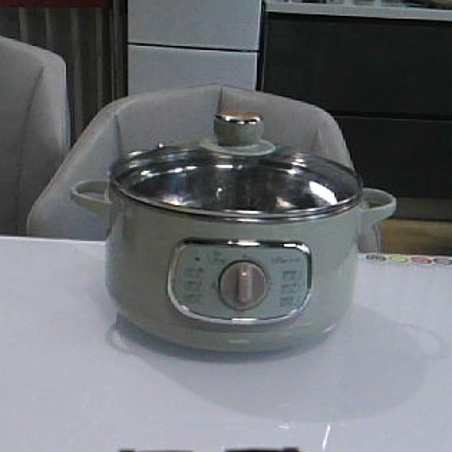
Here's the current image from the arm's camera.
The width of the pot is 24.8 cm.
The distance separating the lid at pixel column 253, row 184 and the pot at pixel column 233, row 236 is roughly 9.8 cm.
